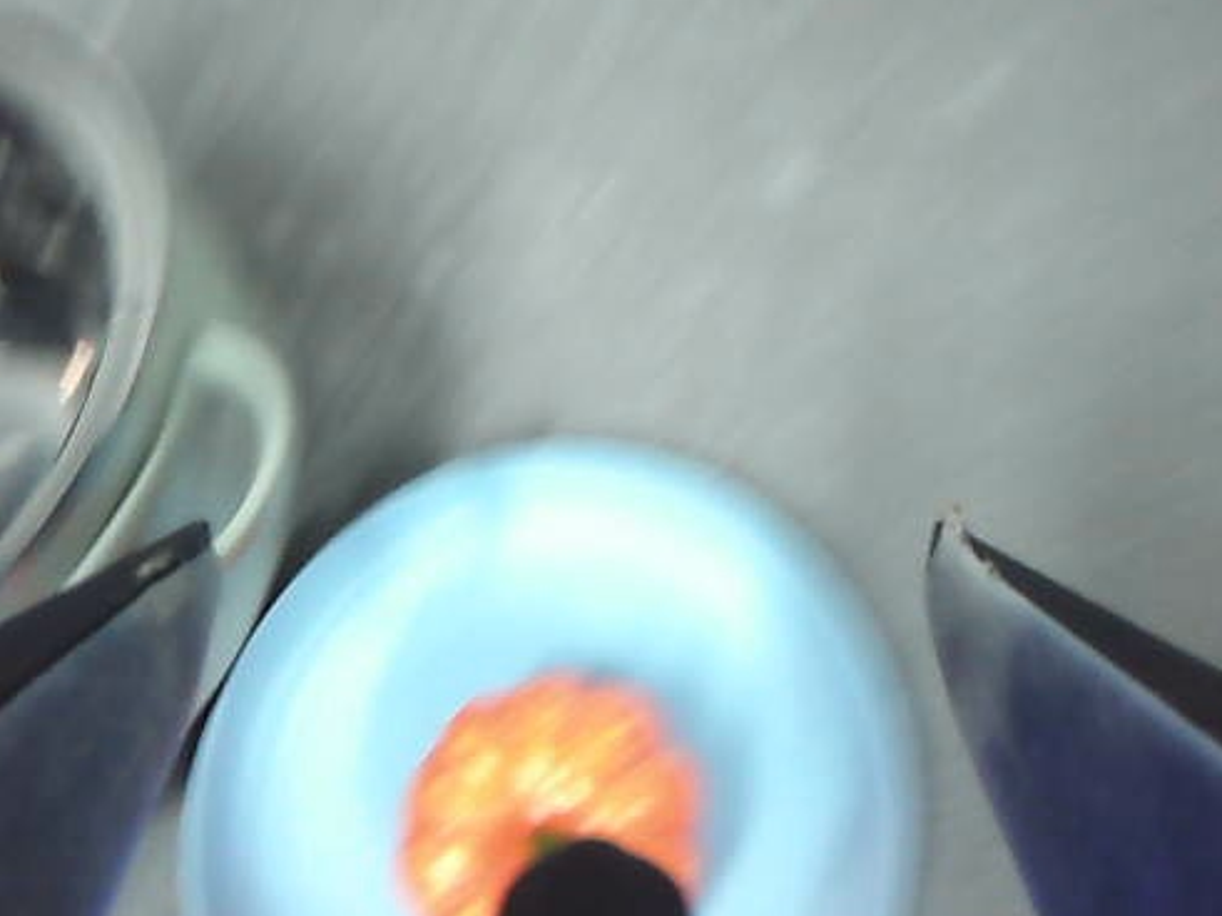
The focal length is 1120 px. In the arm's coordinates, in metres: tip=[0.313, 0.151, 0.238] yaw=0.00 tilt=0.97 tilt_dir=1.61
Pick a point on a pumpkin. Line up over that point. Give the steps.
Pumpkin: pixel (563, 760)
Spot straight below the gripper: (602, 833)
Gap right in the picture ≈ -0.009 m
Gap up in the picture ≈ 0.016 m
Picture right, in the arm's axes = (cos(yaw), sin(yaw)) = (cos(0.00), sin(0.00)) = (1.000, 0.000)
Picture up, in the arm's axes = (-sin(yaw), cos(yaw)) = (0.000, 1.000)
Move = gap right × picture right + gap up × picture up = -0.009 × (1.000, 0.000) + 0.016 × (0.000, 1.000) = (-0.009, 0.016) m
Target = tip + move = (0.313, 0.151) + (-0.009, 0.016) = (0.304, 0.167) m
Length of the move = √((-0.009)² + 0.016²) = 0.018 m
Lined up before the move (within 0.02 m)? 0.018 < 0.02, so yes
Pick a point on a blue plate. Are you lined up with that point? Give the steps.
Blue plate: pixel (513, 563)
Spot straight below the gripper: (602, 833)
Gap right in the picture ≈ -0.029 m
Gap up in the picture ≈ 0.089 m
Picture right, in the arm's axes = (cos(yaw), sin(yaw)) = (cos(0.00), sin(0.00)) = (1.000, 0.000)
Picture up, in the arm's axes = (-sin(yaw), cos(yaw)) = (0.000, 1.000)
Move = gap right × picture right + gap up × picture up = -0.029 × (1.000, 0.000) + 0.089 × (0.000, 1.000) = (-0.029, 0.089) m
Target = tip + move = (0.313, 0.151) + (-0.029, 0.089) = (0.284, 0.240) m
Length of the move = √((-0.029)² + 0.089²) = 0.094 m
Lined up (within 0.02 m)? 0.094 ≥ 0.02, so no
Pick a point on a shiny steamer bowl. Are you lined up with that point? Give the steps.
Shiny steamer bowl: pixel (21, 377)
Spot straight below the gripper: (602, 833)
Gap right in the picture ≈ -0.212 m
Gap up in the picture ≈ 0.161 m
Picture right, in the arm's axes = (cos(yaw), sin(yaw)) = (cos(0.00), sin(0.00)) = (1.000, 0.000)
Picture up, in the arm's axes = (-sin(yaw), cos(yaw)) = (0.000, 1.000)
Move = gap right × picture right + gap up × picture up = -0.212 × (1.000, 0.000) + 0.161 × (0.000, 1.000) = (-0.212, 0.161) m
Target = tip + move = (0.313, 0.151) + (-0.212, 0.161) = (0.101, 0.312) m
Length of the move = √((-0.212)² + 0.161²) = 0.266 m
Lined up (within 0.02 m)? 0.266 ≥ 0.02, so no
